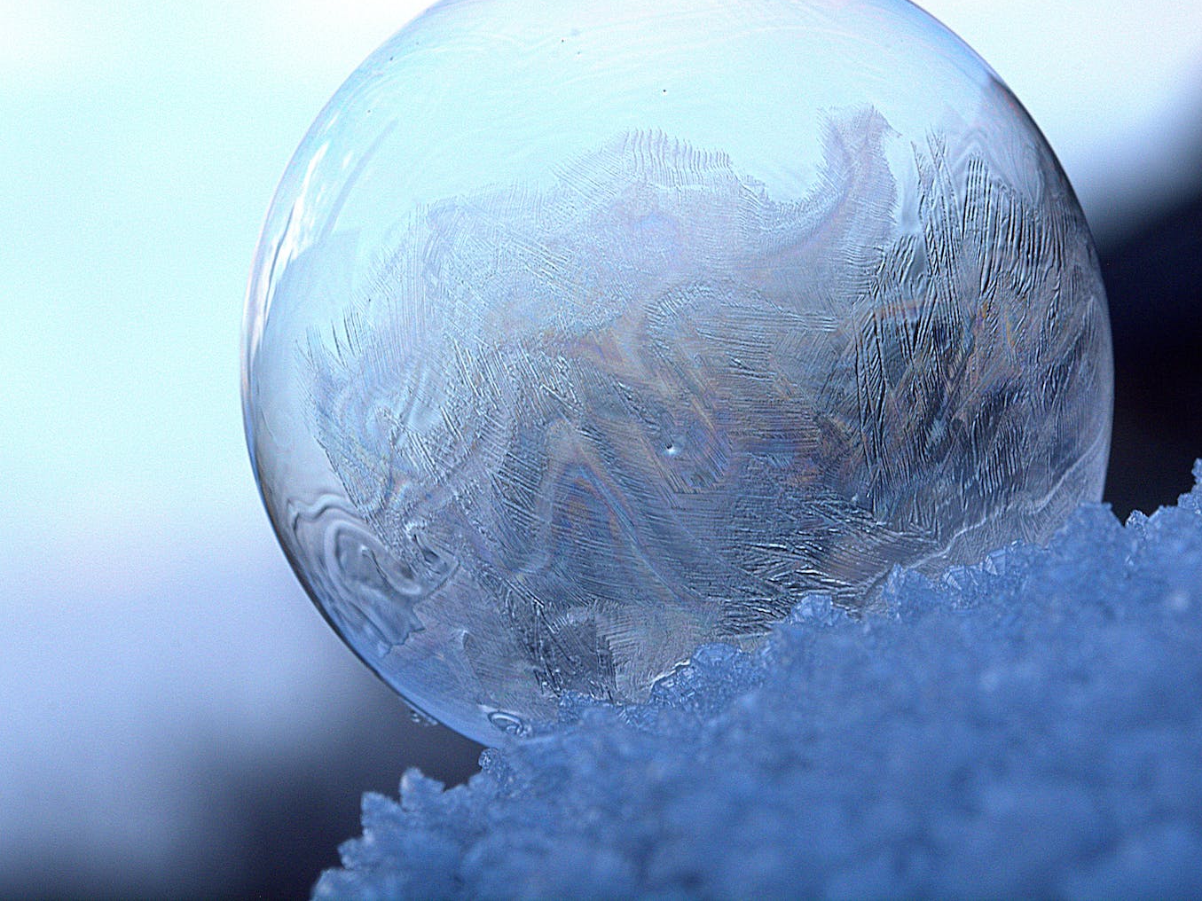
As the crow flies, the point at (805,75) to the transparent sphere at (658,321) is 2 centimeters.
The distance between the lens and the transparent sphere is 15 centimeters.
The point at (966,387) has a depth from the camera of 15 centimeters.
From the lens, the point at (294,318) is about 16 centimeters away.
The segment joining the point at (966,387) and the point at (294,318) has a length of 4 centimeters.
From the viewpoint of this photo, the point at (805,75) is 15 centimeters away.
